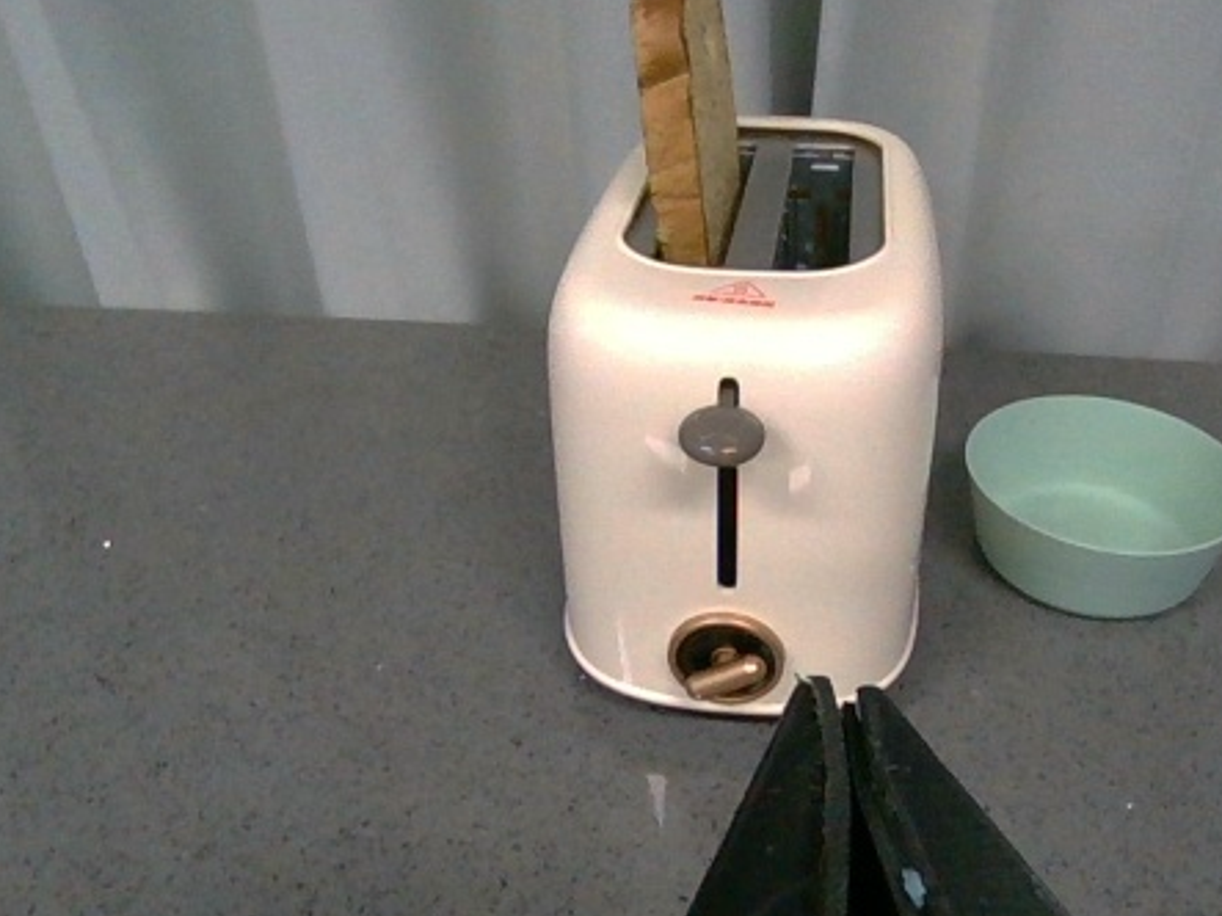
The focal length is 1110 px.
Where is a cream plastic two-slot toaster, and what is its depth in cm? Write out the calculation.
Location: (743, 406)
Opposite edges: (553, 416), (933, 416)
Apparent size = 933 − 553 = 380 px
Real size ≈ 11.9 cm
Distance from the camera = focal length × real size ÷ apparent size = 1110 × 11.9 ÷ 380 = 34.8 cm
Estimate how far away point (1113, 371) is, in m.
0.656
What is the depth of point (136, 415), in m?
0.593
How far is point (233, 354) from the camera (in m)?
0.654
